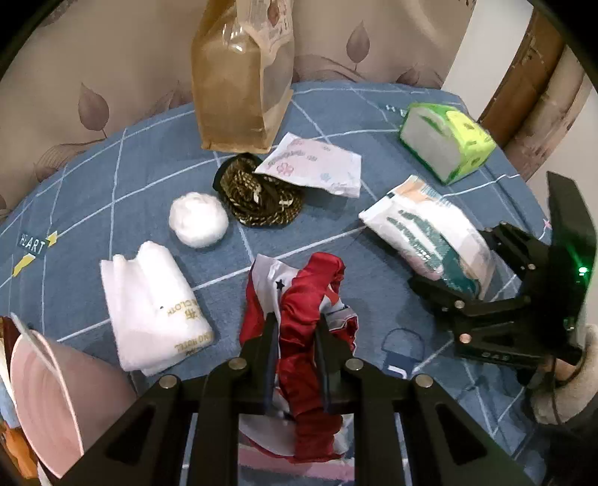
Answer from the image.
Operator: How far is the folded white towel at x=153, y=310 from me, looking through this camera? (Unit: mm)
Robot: 124 mm
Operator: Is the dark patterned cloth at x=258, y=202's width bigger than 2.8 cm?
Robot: yep
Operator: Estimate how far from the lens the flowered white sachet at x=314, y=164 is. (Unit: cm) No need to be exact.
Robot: 18 cm
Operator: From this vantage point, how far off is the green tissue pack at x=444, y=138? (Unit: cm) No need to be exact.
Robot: 19 cm
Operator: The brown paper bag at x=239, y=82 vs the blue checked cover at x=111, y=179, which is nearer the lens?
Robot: the brown paper bag
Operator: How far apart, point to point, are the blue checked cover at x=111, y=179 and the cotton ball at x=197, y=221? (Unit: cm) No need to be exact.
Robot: 17 cm
